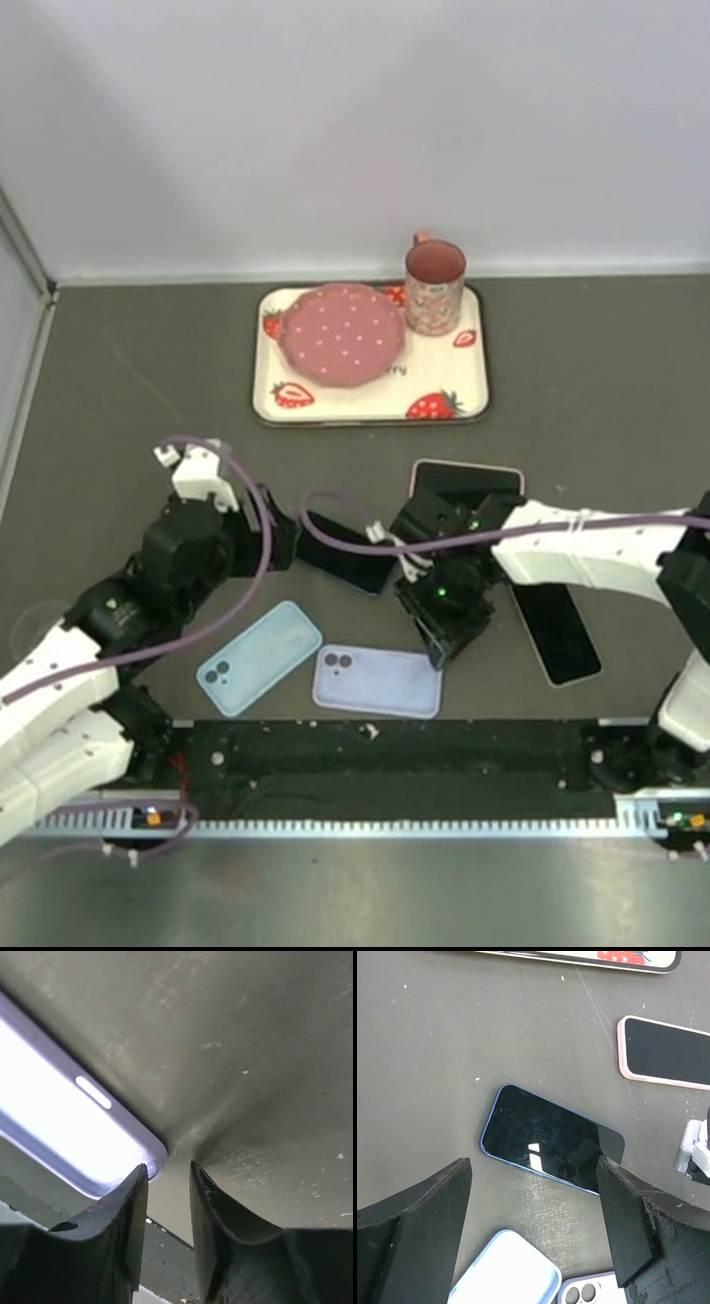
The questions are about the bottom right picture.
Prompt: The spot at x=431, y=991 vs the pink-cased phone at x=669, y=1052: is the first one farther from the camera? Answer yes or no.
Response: No

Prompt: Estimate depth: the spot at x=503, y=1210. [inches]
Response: 10 in

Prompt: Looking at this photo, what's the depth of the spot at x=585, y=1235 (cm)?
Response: 28 cm

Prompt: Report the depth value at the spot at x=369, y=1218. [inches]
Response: 3 in

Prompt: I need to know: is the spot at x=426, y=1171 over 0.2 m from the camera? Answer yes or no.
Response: Yes

